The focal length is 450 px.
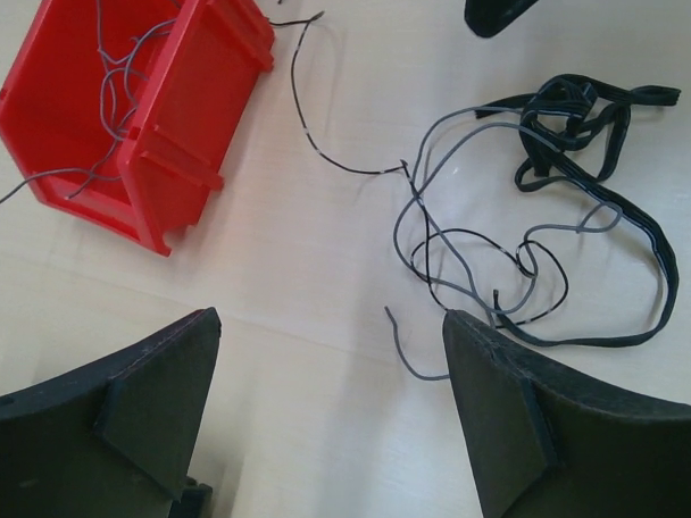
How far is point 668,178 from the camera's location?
0.22 meters

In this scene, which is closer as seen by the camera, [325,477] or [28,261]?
[325,477]

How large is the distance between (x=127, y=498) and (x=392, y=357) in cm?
16.9

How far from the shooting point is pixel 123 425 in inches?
3.46

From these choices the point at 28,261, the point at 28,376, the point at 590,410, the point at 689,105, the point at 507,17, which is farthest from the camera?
the point at 28,261

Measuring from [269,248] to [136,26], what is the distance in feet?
0.61

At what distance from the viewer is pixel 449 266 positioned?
24.3 cm

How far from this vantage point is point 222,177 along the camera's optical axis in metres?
0.29

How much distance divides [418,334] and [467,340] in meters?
0.12

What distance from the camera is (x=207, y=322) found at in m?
0.14

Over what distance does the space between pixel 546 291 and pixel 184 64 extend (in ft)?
0.74

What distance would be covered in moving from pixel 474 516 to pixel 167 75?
272 mm

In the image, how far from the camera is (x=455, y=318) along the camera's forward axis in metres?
0.14

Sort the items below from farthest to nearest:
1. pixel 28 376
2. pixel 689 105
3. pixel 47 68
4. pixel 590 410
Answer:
pixel 28 376 → pixel 47 68 → pixel 689 105 → pixel 590 410

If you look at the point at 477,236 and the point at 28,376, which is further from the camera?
the point at 28,376

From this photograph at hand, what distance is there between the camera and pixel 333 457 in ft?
0.79

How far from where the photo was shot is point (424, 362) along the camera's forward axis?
0.24 m

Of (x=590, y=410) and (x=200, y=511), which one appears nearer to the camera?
(x=590, y=410)

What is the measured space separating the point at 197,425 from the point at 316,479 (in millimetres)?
136

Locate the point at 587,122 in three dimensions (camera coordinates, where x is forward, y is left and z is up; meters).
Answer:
(0.228, -0.124, 0.070)

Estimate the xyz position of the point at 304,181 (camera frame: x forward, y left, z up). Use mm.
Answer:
(282, 26, 49)

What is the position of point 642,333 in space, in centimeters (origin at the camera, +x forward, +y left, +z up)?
(20.8, -14.1, -3.5)

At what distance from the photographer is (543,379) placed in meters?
0.08
